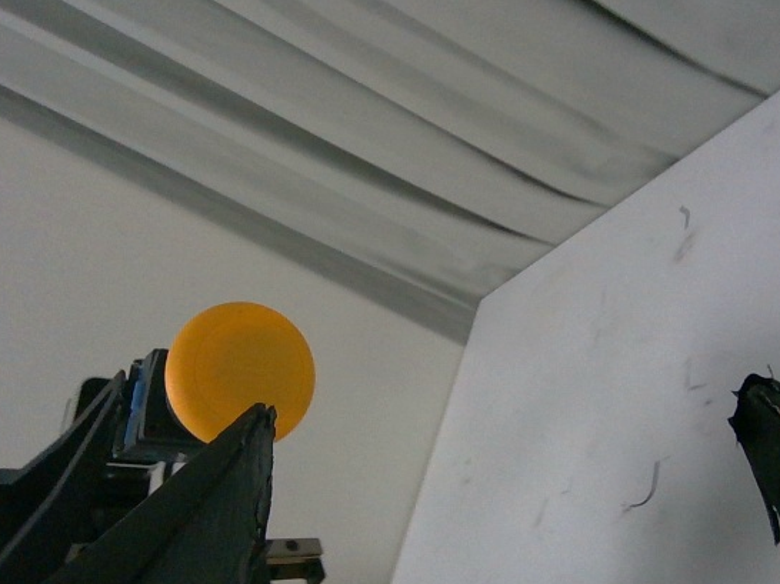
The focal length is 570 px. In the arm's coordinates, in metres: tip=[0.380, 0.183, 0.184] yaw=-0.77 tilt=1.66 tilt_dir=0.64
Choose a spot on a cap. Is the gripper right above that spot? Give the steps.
Cap: at (239, 371)
Going straight down, the gripper lands: right of the picture
Error right in the picture ≈ -0.044 m
Error up in the picture ≈ 0.041 m
Picture right, in the arm's axes = (cos(yaw), sin(yaw)) = (cos(-0.77), sin(-0.77)) = (0.718, -0.696)
Picture up, in the arm's axes = (-sin(yaw), cos(yaw)) = (0.696, 0.718)
Move = error right × picture right + error up × picture up = -0.044 × (0.718, -0.696) + 0.041 × (0.696, 0.718) = (-0.003, 0.060) m
Target = tip + move = (0.380, 0.183) + (-0.003, 0.060) = (0.377, 0.243) m
Distance to move = √((-0.003)² + 0.060²) = 0.060 m
Lined up (within 0.02 m)? 0.060 ≥ 0.02, so no
